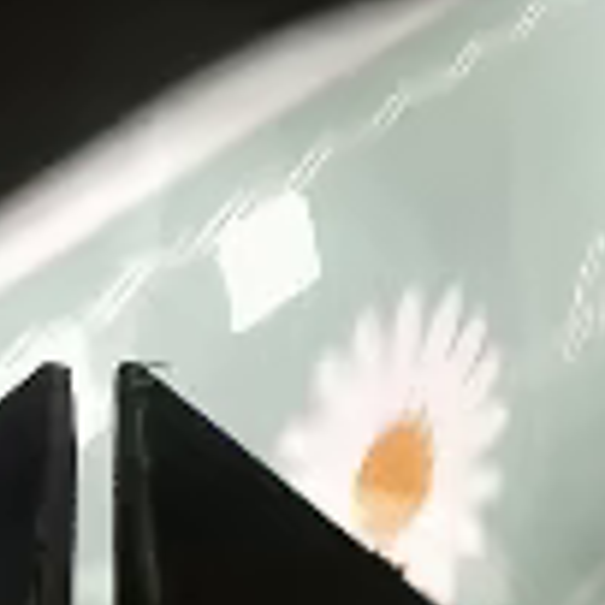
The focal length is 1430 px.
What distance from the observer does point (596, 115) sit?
0.493 metres

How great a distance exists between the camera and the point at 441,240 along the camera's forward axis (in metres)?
0.442

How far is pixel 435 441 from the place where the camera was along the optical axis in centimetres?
46.8

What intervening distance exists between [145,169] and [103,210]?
16 millimetres

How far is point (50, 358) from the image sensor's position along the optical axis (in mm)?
331

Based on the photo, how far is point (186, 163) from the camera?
350mm

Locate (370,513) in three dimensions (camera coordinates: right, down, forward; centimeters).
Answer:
(2.0, 6.4, 45.0)

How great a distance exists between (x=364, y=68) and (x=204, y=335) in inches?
3.44

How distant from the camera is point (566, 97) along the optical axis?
477 mm

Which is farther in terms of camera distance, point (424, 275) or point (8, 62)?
point (424, 275)

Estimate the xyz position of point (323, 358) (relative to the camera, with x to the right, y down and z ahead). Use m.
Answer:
(0.006, 0.016, 0.412)

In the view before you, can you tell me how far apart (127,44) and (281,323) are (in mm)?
101

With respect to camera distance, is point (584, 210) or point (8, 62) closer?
point (8, 62)

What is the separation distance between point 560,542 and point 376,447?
13.5 cm

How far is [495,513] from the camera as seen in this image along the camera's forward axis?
508mm

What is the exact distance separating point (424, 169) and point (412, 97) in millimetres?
23

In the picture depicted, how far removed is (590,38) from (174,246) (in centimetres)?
19.1

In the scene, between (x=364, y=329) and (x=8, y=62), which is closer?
(x=8, y=62)

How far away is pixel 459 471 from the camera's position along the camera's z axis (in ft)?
1.583

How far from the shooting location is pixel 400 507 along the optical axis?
0.461 m

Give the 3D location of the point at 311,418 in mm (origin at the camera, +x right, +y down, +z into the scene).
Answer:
(2, 33, 415)
